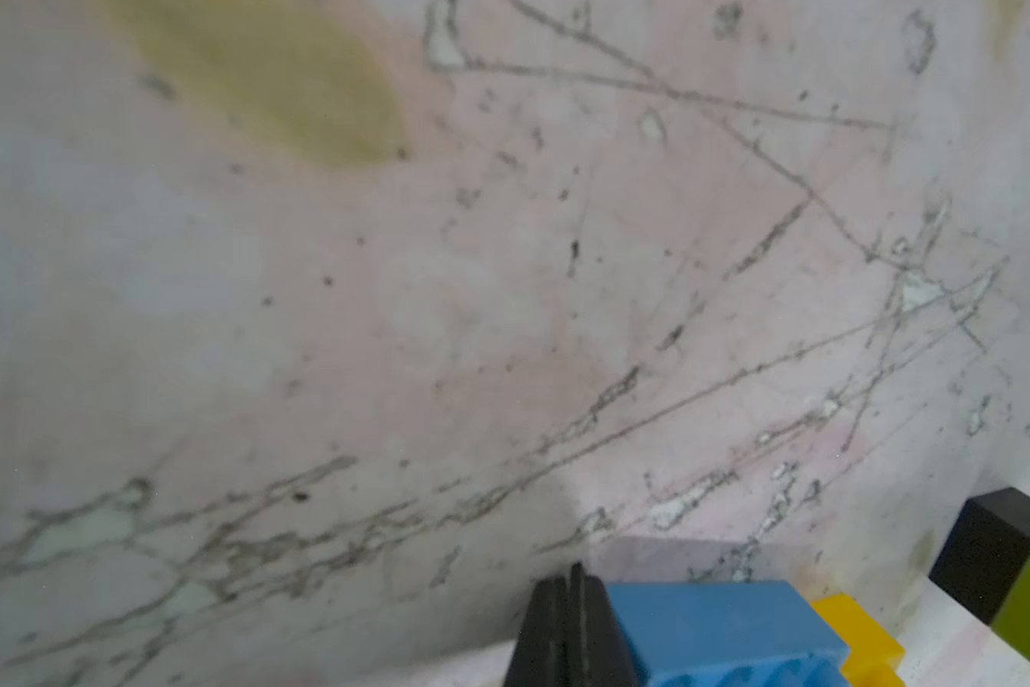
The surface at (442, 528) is 0.0 centimeters above the table.
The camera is 6.2 centimeters above the table.
